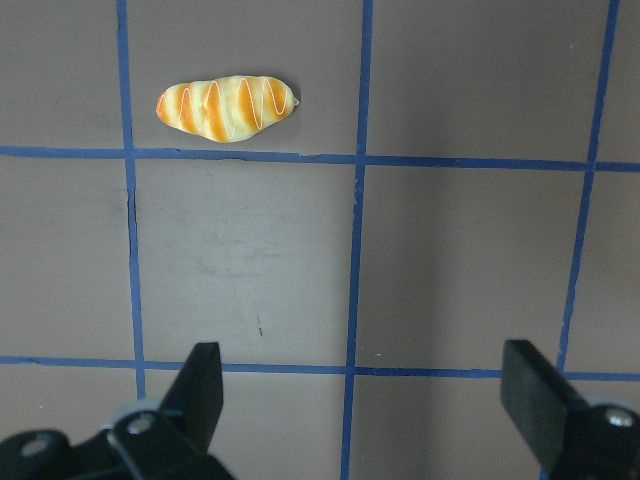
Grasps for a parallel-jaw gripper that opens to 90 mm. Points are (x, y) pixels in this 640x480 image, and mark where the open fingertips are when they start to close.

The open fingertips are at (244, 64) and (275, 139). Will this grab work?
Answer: Yes

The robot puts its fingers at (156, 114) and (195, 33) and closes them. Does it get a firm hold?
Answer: No

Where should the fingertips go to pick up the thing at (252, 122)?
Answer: [[225, 68], [228, 151]]

